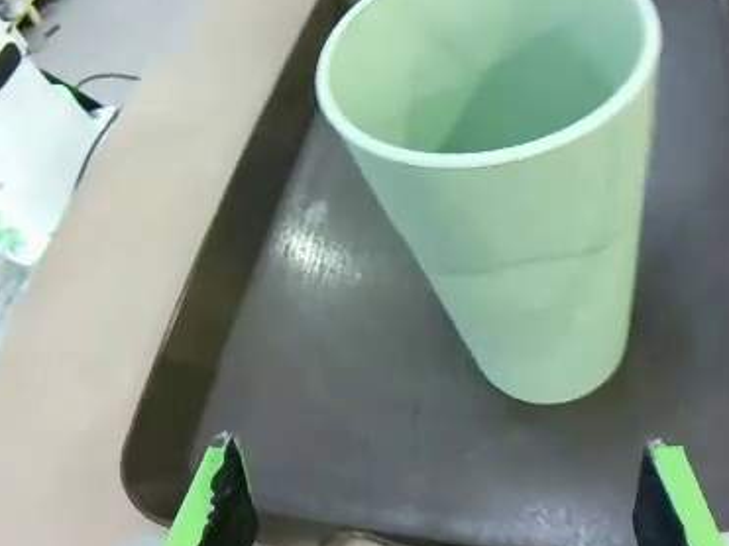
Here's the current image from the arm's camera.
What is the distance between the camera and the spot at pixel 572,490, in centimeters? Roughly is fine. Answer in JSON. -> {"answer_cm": 25}
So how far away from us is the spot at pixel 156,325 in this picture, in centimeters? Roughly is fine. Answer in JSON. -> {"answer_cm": 37}
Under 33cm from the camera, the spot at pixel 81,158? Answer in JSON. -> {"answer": false}
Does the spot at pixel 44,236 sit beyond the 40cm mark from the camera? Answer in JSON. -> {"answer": true}
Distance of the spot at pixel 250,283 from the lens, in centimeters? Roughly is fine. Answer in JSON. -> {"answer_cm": 36}
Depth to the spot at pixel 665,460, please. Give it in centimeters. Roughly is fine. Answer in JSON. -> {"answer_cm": 12}
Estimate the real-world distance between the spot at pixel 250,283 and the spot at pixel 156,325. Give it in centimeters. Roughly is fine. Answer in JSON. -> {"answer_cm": 6}
